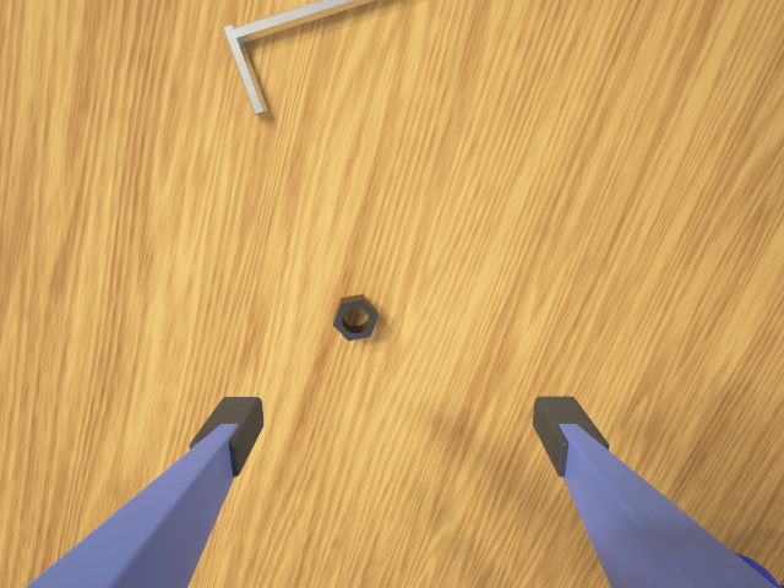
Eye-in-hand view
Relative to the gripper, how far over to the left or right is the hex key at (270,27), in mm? Close to 43 mm left.
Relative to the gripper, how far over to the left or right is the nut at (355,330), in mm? Close to 17 mm left.
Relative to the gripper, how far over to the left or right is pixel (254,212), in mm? Close to 55 mm left.
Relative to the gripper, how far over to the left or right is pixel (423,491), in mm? Close to 13 mm right.
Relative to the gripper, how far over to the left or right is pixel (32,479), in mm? Close to 158 mm left.
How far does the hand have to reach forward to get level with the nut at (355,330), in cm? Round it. Estimated 7 cm.
